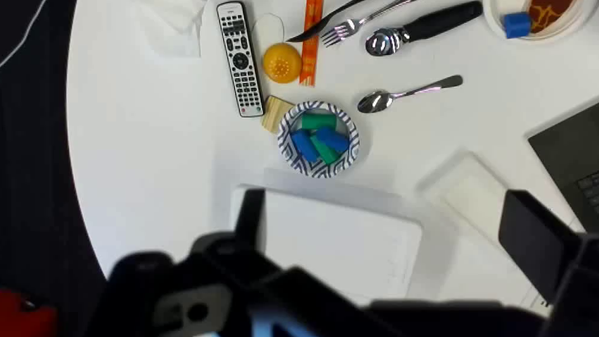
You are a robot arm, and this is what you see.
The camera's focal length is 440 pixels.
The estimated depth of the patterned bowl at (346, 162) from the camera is 80.8 cm.
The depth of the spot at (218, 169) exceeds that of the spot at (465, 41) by 23.1 cm.
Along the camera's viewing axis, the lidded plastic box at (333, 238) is 87.6 cm out.
